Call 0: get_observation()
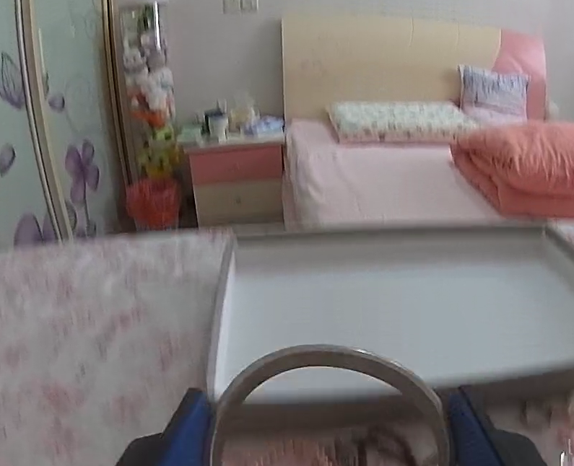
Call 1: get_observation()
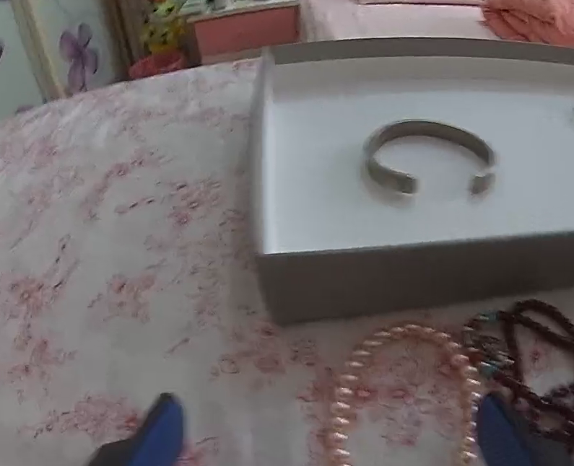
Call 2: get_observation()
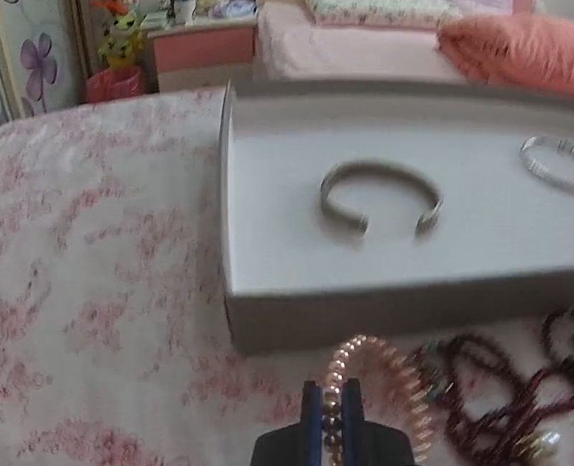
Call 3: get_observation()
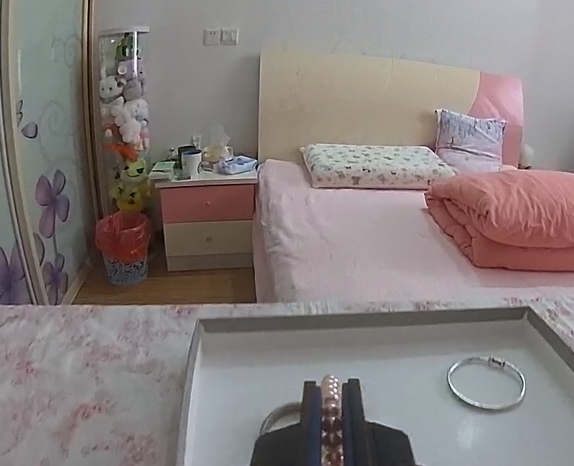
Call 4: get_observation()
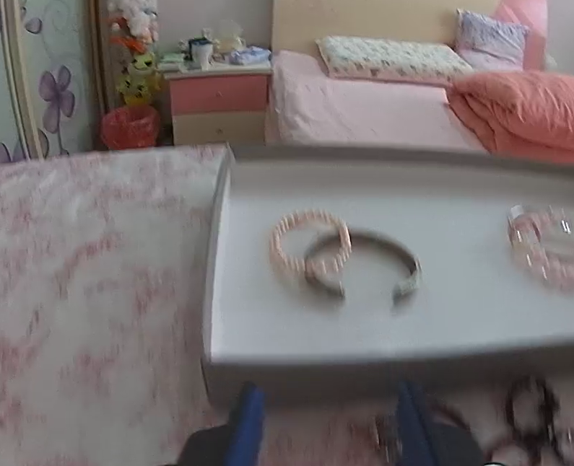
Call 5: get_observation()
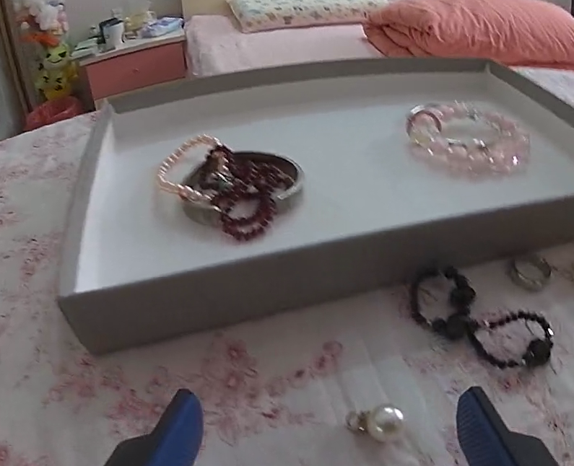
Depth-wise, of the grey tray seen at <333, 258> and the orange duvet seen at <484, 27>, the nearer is the grey tray.
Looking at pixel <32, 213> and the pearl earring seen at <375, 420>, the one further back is pixel <32, 213>.
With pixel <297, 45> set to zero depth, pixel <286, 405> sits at -131.8 cm.
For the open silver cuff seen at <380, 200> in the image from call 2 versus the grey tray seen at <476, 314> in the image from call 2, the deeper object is the open silver cuff.
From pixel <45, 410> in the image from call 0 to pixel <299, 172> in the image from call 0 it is 143.5 cm.
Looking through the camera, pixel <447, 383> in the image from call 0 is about 22.6 cm away.
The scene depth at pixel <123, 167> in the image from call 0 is 225.4 cm.
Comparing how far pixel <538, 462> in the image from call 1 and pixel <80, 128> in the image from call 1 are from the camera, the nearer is pixel <538, 462> in the image from call 1.
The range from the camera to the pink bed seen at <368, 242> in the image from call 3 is 137.1 cm.
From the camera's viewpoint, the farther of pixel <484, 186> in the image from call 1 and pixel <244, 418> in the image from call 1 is pixel <484, 186> in the image from call 1.
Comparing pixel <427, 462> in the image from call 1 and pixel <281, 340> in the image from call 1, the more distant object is pixel <281, 340> in the image from call 1.
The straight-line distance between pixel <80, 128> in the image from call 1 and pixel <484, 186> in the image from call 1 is 28.9 cm.
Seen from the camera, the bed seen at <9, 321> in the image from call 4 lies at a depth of 21.9 cm.
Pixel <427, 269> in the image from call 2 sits 20.4 cm from the camera.
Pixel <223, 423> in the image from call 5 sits 14.1 cm from the camera.
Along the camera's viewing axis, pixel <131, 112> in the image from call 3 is 195.0 cm out.
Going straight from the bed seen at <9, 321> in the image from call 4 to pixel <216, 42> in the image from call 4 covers 200.5 cm.
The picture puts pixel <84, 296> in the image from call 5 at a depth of 14.4 cm.
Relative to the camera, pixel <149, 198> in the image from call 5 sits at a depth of 24.6 cm.
